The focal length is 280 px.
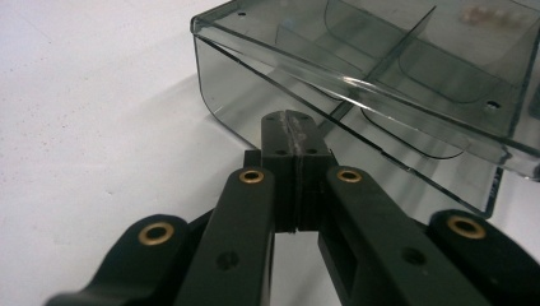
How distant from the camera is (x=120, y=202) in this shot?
11.5 centimetres

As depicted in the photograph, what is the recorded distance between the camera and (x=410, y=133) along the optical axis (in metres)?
0.161

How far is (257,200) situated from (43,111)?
0.430 feet

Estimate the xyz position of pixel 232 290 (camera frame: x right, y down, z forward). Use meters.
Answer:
(-0.007, 0.024, 0.048)

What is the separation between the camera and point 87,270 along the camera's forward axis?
0.324 feet

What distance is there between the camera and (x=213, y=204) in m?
0.120

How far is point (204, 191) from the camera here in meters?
0.123

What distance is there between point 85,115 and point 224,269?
4.97 inches

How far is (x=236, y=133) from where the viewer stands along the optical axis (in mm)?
144

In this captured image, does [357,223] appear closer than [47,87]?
Yes

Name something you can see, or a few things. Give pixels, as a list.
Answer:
- box [383,70]

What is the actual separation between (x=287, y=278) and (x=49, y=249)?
3.52 inches

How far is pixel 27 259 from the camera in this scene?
0.098 m

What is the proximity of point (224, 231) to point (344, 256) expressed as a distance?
0.034 m

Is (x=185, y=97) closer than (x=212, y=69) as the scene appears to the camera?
No

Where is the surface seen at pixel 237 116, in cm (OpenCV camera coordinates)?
(-1.7, -1.9, 14.4)

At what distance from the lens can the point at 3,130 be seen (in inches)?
4.97

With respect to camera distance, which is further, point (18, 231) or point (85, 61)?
point (85, 61)
